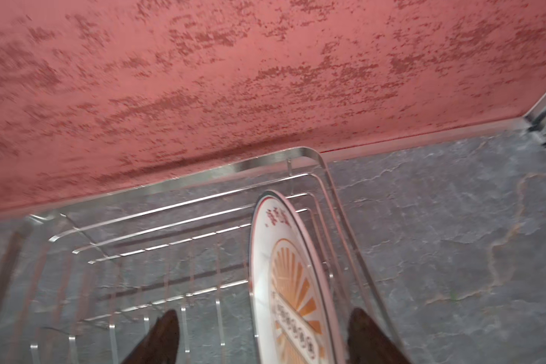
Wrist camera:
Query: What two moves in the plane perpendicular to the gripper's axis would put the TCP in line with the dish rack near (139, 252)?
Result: left: 6.2 inches; down: 5.7 inches
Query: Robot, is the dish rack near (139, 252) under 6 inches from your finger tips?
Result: no
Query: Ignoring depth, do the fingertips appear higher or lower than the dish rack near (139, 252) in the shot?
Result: lower
